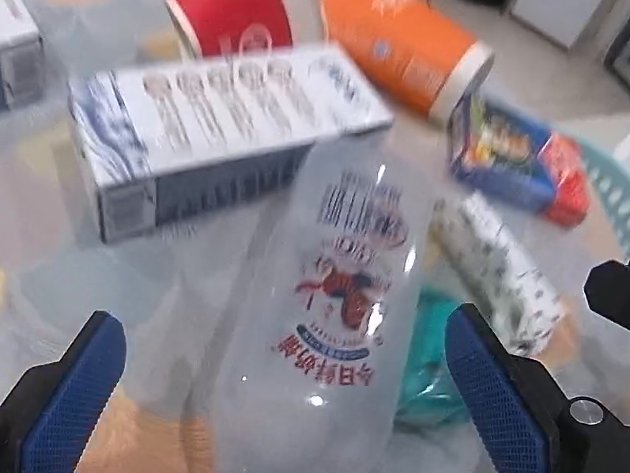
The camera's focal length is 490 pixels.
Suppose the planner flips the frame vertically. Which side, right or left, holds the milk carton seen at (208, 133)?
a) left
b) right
a)

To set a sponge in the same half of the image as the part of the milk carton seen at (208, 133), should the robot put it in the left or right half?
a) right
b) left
b)

